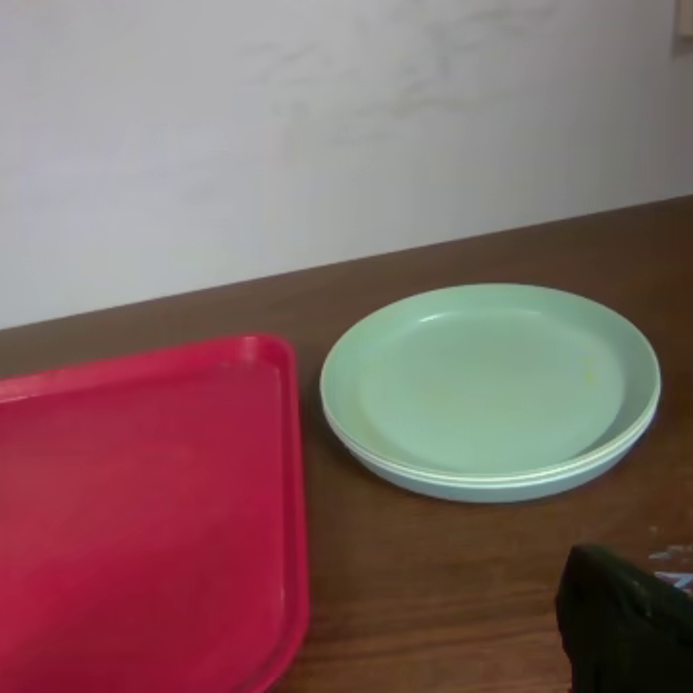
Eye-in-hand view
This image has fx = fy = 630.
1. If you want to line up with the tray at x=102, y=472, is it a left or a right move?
Left.
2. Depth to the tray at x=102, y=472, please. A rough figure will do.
Roughly 41 centimetres.
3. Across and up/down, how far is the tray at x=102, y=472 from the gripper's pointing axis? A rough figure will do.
Left by 10 centimetres / down by 17 centimetres.
